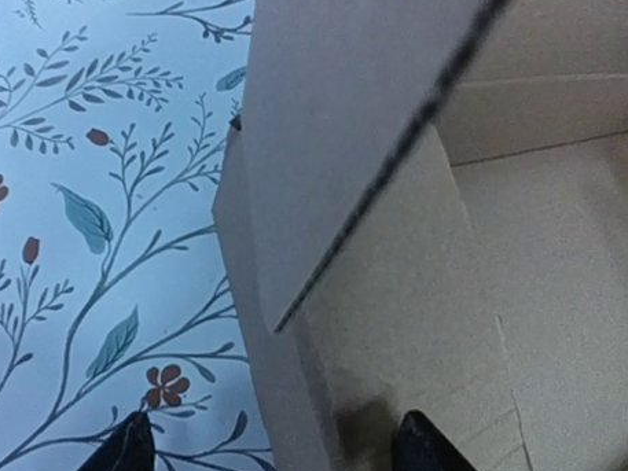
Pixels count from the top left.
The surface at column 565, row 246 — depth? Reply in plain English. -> Along the camera's viewing axis, the surface at column 565, row 246 is 20.1 cm out.
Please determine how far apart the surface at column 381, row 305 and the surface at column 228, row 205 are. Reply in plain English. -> The segment joining the surface at column 381, row 305 and the surface at column 228, row 205 has a length of 6.2 cm.
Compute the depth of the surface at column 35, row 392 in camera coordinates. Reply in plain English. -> Looking through the camera, the surface at column 35, row 392 is about 13.1 cm away.
